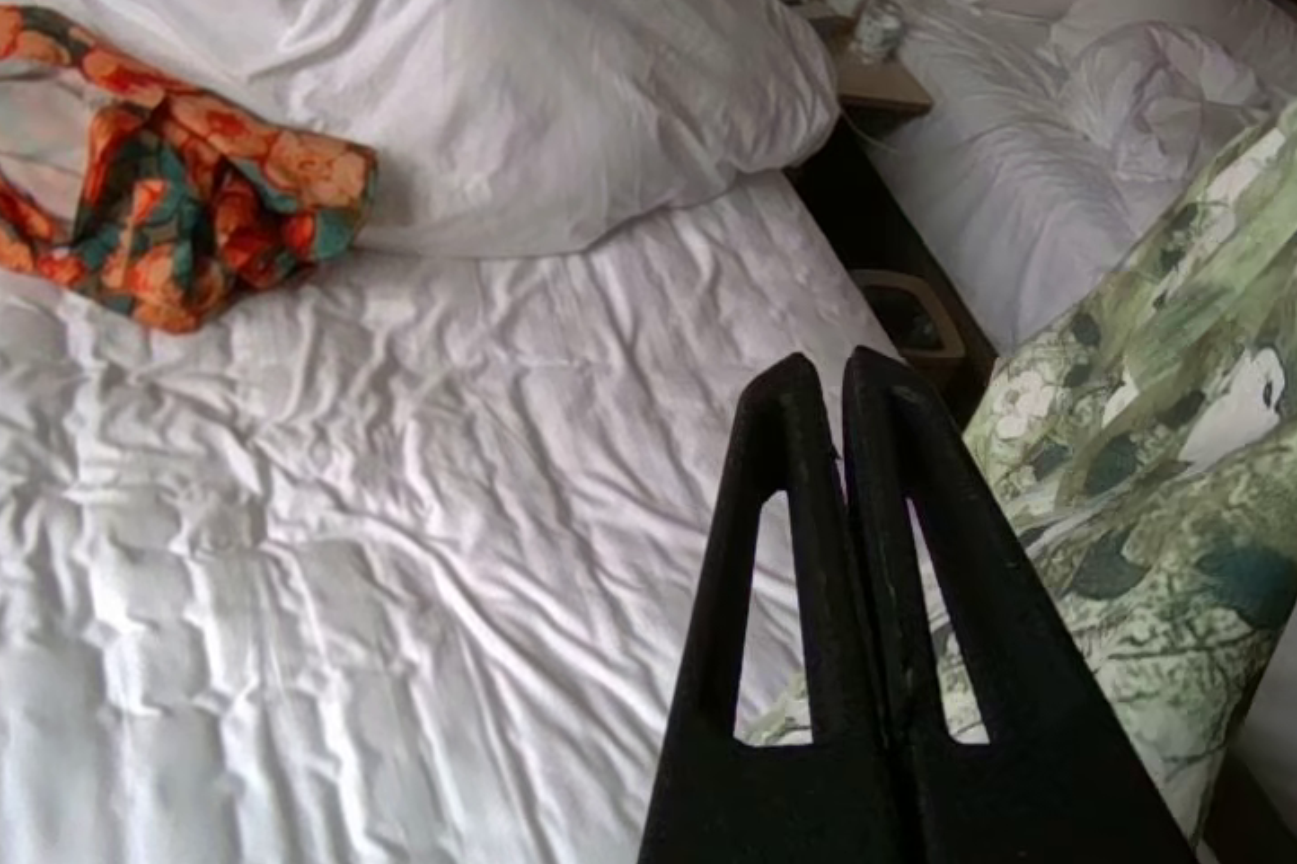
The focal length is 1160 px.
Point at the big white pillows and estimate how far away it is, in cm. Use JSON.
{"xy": [512, 18], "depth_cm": 110.6}
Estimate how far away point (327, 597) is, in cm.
84.9
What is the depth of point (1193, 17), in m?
2.215
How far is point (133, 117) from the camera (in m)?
0.954
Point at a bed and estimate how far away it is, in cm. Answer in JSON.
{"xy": [115, 593], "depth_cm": 79.3}
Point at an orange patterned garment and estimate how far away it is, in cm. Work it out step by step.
Pixel: (99, 167)
Opposite edges: (43, 278), (138, 61)
Size in the image = √((138 - 43)² + (278 - 61)²) = 237 px
Actual size ≈ 20.5 cm
Depth = focal length · actual size / size in the image = 1160 · 20.5 / 237 = 100.3 cm
